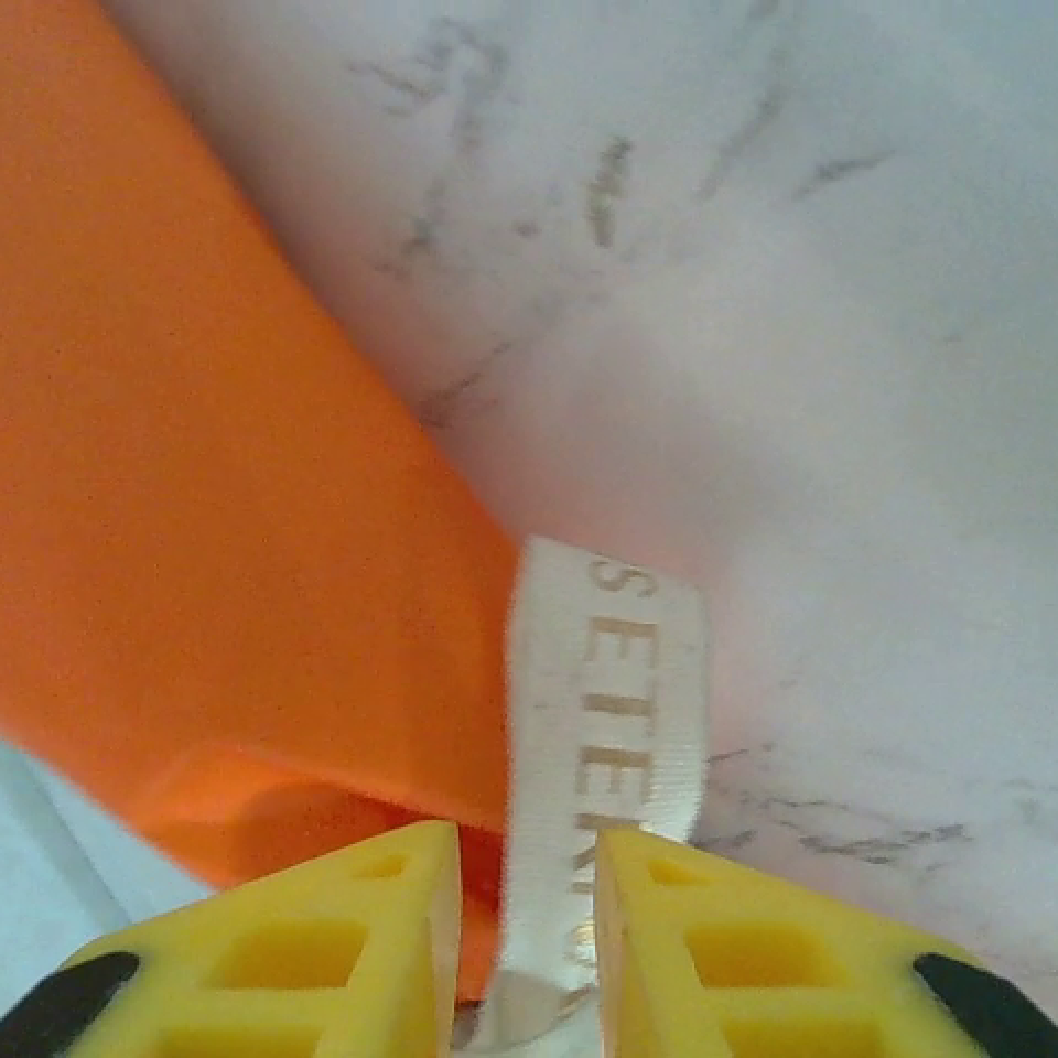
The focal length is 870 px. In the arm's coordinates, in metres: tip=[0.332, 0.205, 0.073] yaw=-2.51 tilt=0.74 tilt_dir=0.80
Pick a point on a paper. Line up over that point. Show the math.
Paper: pixel (106, 441)
Going straight down, the gripper lands at: (705, 709)
Gap right in the image ≈ -0.087 m
Gap up in the image ≈ 0.024 m
Image right, in the arm's axes = (cos(yaw), sin(yaw)) = (cos(-2.51), sin(-2.51)) = (-0.807, -0.590)
Image up, in the arm's axes = (-sin(yaw), cos(yaw)) = (0.590, -0.807)
Move = gap right × image right + gap up × image up = -0.087 × (-0.807, -0.590) + 0.024 × (0.590, -0.807) = (0.084, 0.032) m
New position = tip + move = (0.332, 0.205) + (0.084, 0.032) = (0.416, 0.237) m
Distance to move = √(0.084² + 0.032²) = 0.090 m
Already lined up (within 0.02 m)? 0.090 ≥ 0.02, so no
